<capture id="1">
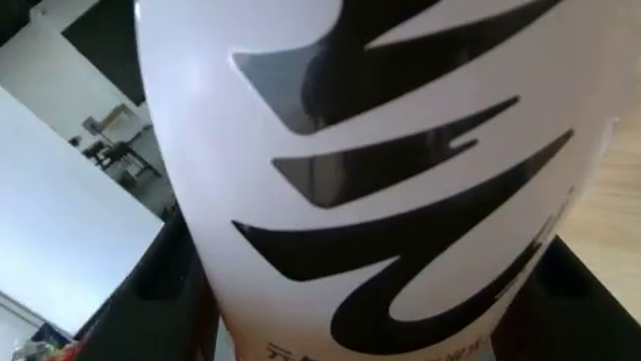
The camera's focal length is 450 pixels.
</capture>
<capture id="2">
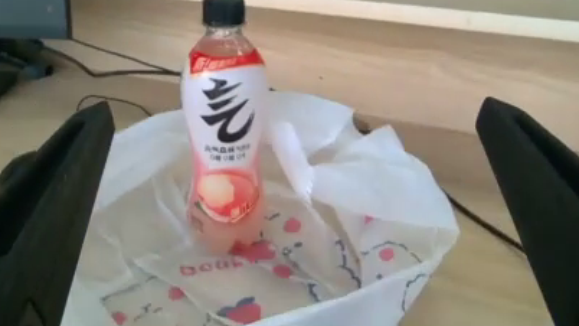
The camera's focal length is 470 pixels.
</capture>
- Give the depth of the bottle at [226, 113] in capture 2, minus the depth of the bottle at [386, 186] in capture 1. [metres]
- 0.274 m.
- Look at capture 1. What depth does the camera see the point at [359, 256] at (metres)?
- Around 0.063 m.
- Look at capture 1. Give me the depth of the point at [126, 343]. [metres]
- Around 0.072 m.
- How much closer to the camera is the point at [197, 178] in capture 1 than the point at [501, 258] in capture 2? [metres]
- 0.357 m.
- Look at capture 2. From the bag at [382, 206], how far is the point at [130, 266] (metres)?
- Around 0.207 m.
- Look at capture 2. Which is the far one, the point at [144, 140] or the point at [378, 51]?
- The point at [378, 51].
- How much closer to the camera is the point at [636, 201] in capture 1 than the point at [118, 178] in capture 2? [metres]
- 0.067 m.
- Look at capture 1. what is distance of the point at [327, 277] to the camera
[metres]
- Around 0.066 m.
